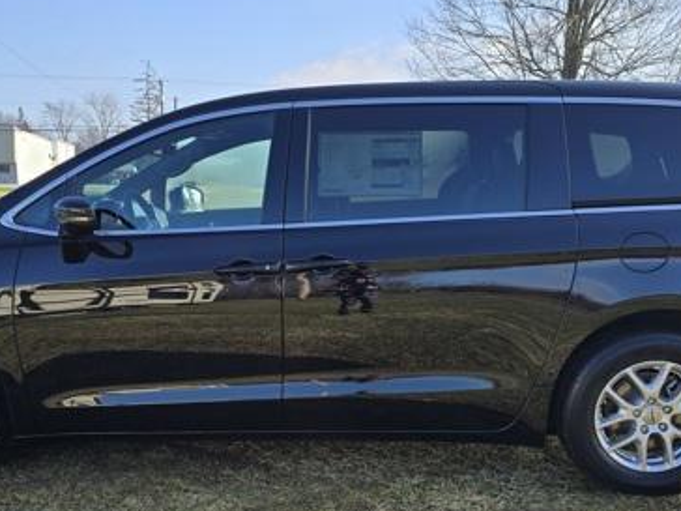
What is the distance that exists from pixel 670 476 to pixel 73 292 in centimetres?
274

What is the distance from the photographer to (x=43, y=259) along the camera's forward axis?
338cm

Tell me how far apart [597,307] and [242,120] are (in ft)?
5.79

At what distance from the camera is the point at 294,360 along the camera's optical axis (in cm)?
339

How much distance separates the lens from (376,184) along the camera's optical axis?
11.5 ft

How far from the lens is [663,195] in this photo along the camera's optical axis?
349 cm

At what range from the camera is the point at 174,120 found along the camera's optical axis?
11.8 ft

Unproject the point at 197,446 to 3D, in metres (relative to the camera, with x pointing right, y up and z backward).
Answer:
(-0.74, -0.99, -3.99)

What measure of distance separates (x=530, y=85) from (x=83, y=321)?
7.38 feet

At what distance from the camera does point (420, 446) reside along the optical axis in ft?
13.3

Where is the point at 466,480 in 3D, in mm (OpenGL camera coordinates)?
(595, -1059, -3636)

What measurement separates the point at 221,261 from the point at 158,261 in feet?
0.90

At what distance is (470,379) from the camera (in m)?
3.43

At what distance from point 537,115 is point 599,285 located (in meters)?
0.80

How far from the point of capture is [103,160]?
351cm

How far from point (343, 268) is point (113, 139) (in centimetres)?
119

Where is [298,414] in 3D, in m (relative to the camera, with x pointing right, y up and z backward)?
(-0.19, -0.71, -3.45)

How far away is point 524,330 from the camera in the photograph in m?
3.41
